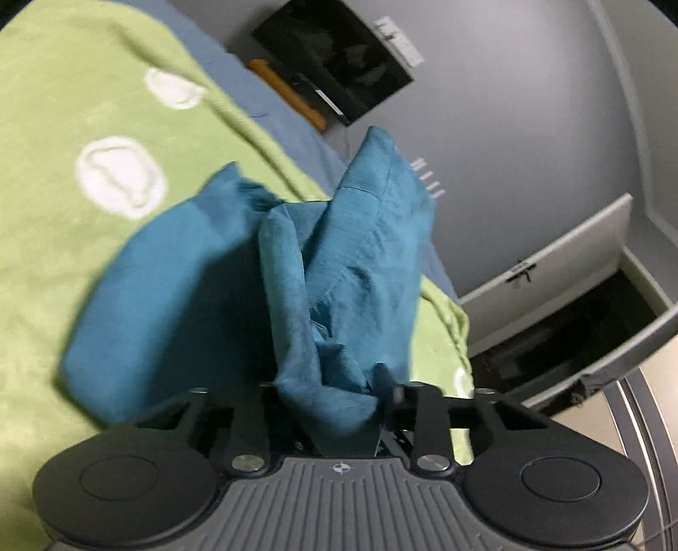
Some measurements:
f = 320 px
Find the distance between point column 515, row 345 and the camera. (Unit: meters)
Around 3.265 m.
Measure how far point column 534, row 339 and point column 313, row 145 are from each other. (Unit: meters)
Close to 3.469 m.
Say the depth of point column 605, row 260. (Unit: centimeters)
The depth is 227.0 cm.
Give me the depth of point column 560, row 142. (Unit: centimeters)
The camera is 173.6 cm from point column 560, row 142.
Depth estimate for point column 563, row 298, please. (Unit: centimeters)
Estimated at 260.8 cm.
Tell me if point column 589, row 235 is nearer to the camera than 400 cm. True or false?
True.
